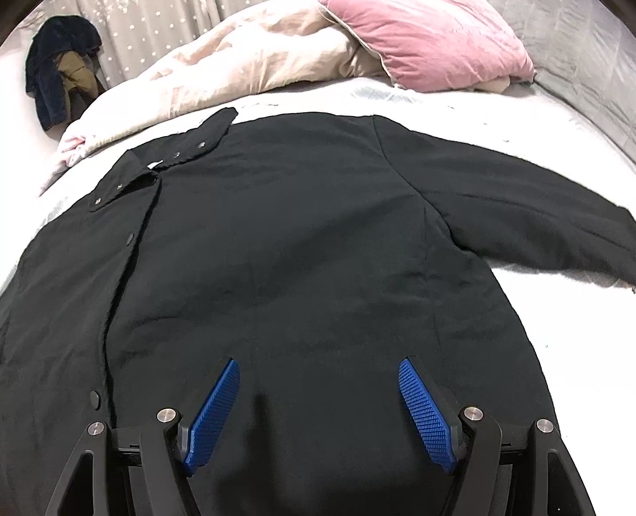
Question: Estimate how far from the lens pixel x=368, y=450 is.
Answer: approx. 4.2 in

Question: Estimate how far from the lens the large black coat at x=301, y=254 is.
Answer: approx. 7.5 in

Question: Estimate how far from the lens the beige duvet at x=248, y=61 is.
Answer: approx. 18.5 in

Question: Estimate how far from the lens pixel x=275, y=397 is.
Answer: approx. 5.2 in

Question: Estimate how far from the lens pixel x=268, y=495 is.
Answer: approx. 3.8 in

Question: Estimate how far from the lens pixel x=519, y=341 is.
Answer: approx. 4.9 in

